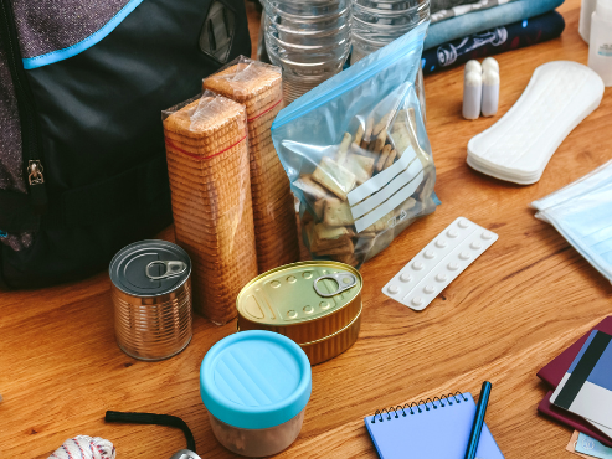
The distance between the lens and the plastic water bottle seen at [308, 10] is 1228mm.
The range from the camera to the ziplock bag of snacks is 1121mm.
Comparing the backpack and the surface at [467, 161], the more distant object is the surface at [467, 161].
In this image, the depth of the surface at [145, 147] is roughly 1131mm.
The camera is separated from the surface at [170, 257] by 1090mm.
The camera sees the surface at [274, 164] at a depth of 1101mm.
